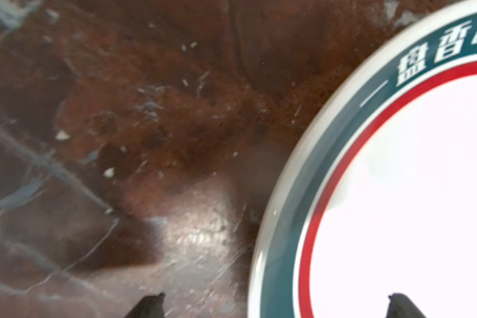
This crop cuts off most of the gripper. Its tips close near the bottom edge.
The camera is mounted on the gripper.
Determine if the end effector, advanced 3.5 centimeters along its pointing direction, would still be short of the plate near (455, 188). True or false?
True.

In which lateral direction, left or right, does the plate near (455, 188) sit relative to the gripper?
Right.

